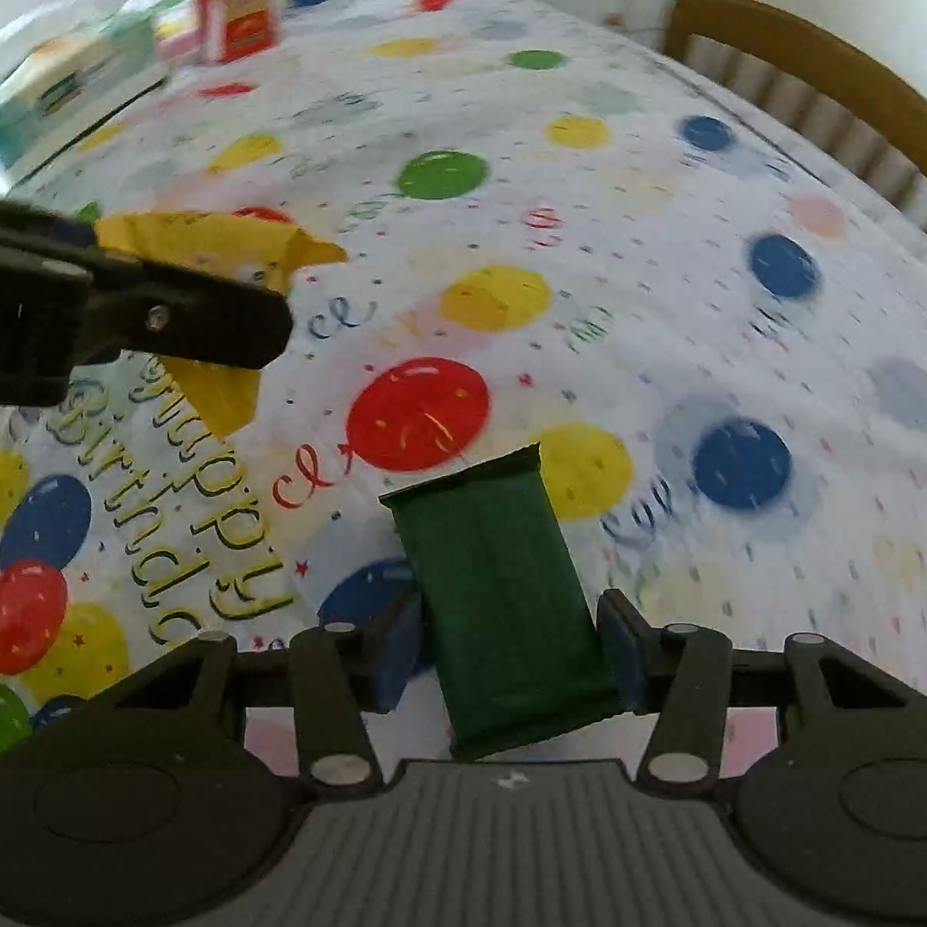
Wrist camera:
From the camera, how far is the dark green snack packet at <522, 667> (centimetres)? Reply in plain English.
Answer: The camera is separated from the dark green snack packet at <522, 667> by 12.4 cm.
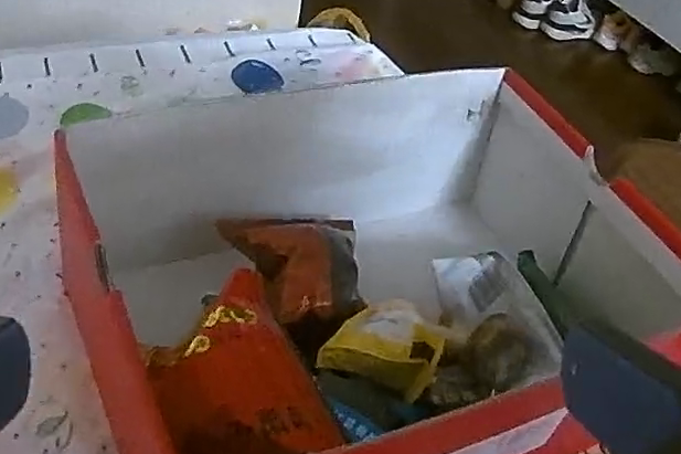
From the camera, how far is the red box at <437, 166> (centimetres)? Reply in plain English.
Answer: The camera is separated from the red box at <437, 166> by 51.5 cm.
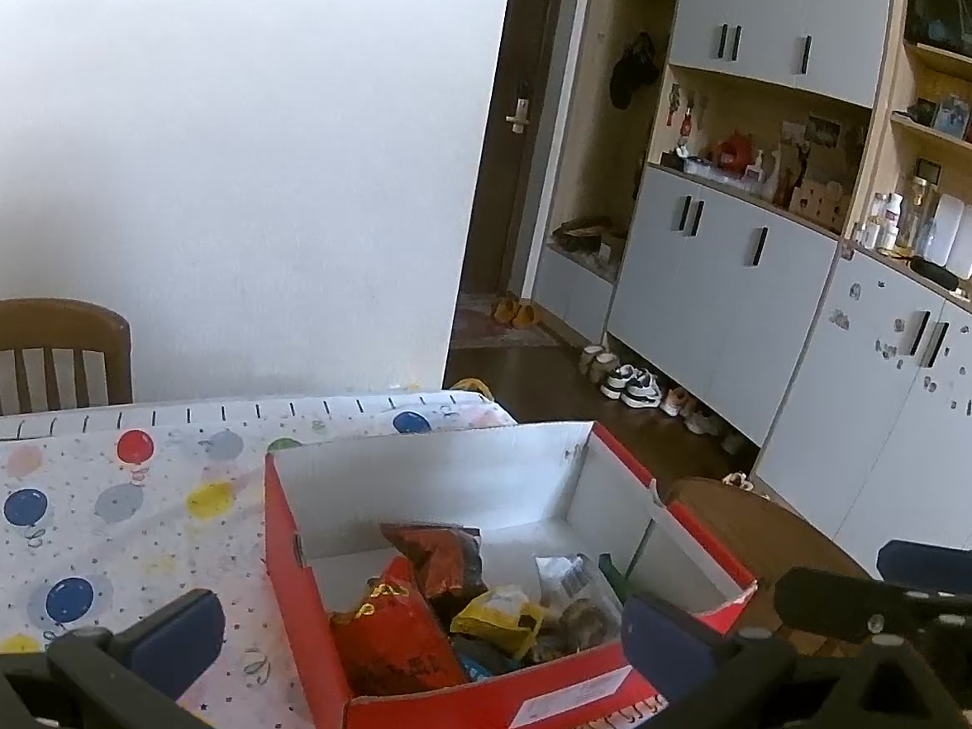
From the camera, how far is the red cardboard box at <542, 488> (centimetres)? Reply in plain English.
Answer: The camera is separated from the red cardboard box at <542, 488> by 52.4 cm.
